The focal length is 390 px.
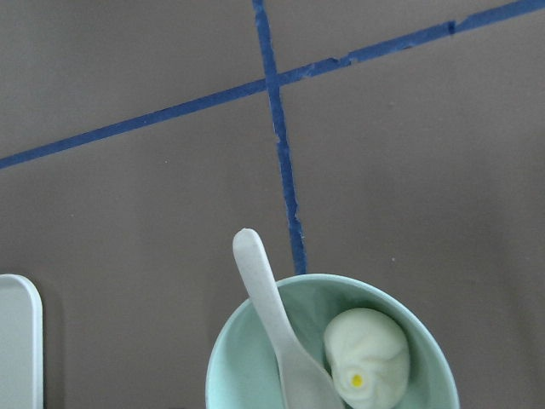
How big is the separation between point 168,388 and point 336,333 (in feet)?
0.51

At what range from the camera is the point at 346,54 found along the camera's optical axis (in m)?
0.29

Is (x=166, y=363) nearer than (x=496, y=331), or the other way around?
(x=496, y=331)

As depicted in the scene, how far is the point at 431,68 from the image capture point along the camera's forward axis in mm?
267

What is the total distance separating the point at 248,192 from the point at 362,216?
0.284 ft

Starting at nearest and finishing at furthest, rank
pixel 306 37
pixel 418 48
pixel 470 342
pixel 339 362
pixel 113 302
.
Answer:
pixel 339 362 < pixel 470 342 < pixel 418 48 < pixel 306 37 < pixel 113 302

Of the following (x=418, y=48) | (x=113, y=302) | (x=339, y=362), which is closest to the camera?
(x=339, y=362)

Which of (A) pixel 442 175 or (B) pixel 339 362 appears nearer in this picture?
(B) pixel 339 362

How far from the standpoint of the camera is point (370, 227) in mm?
269

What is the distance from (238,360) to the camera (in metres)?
0.25

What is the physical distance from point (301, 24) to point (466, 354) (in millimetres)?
256

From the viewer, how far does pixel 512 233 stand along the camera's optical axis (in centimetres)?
24.3

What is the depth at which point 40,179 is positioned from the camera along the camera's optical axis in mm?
364

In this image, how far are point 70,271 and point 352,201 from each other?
249mm

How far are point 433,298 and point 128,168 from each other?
0.843 feet

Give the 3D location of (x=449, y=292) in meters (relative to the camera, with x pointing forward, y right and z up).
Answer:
(0.250, 0.112, -0.057)

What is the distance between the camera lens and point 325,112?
28.6 cm

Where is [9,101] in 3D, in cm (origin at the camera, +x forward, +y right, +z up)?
(38.6, -25.9, 10.0)

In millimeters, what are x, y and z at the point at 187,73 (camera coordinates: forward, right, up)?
(326, -71, 107)

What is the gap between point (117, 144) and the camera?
0.34 meters

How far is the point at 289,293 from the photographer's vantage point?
0.23 m

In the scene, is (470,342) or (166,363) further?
(166,363)

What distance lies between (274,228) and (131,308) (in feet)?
0.45
